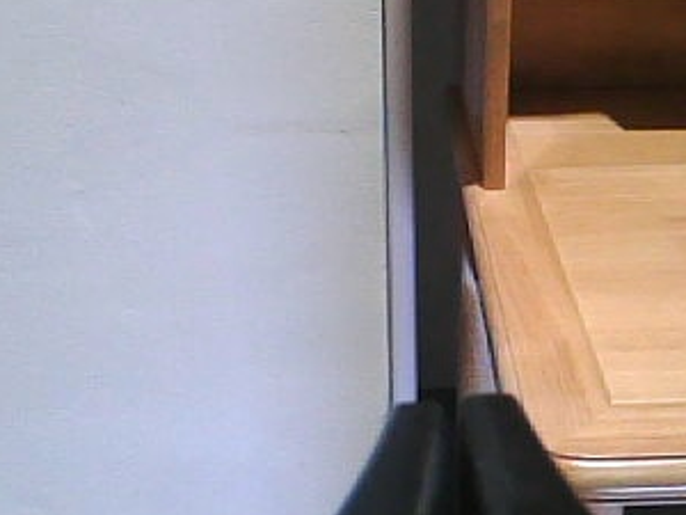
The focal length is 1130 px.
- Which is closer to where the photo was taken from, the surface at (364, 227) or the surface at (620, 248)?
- That would be the surface at (620, 248).
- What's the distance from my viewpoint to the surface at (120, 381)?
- Roughly 83.2 cm.
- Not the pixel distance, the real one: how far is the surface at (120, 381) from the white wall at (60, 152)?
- The distance is about 17.6 cm.
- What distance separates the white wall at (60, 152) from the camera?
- That's 75.6 cm.
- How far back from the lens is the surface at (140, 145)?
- The depth is 75.2 cm.
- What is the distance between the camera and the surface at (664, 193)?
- Somewhere near 73.8 cm.
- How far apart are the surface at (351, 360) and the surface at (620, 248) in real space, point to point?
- approx 23.5 cm
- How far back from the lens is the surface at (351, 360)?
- The camera is 82.1 cm from the surface at (351, 360).
